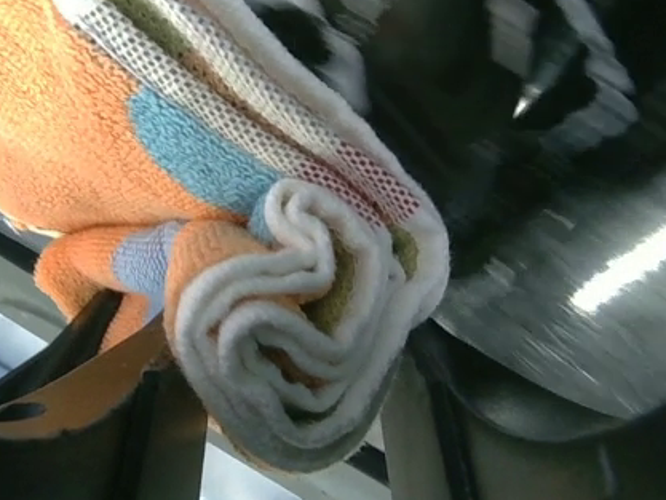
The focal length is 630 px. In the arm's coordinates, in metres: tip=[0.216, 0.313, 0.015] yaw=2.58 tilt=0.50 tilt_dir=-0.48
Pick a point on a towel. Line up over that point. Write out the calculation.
Towel: pixel (77, 79)
Spot straight below the gripper: (314, 258)
Gap right in the image ≈ -0.035 m
Gap up in the image ≈ 0.059 m
Image right, in the arm's axes = (cos(yaw), sin(yaw)) = (cos(2.58), sin(2.58)) = (-0.846, 0.533)
Image up, in the arm's axes = (-sin(yaw), cos(yaw)) = (-0.533, -0.846)
Move = gap right * image right + gap up * image up = -0.035 * (-0.846, 0.533) + 0.059 * (-0.533, -0.846) = (-0.002, -0.069) m
Target = tip + move = (0.216, 0.313) + (-0.002, -0.069) = (0.214, 0.244) m
Distance to move = sqrt((-0.002)^2 + (-0.069)^2) = 0.069 m
Lined up to begin with (within 0.02 m)? 0.069 >= 0.02, so no
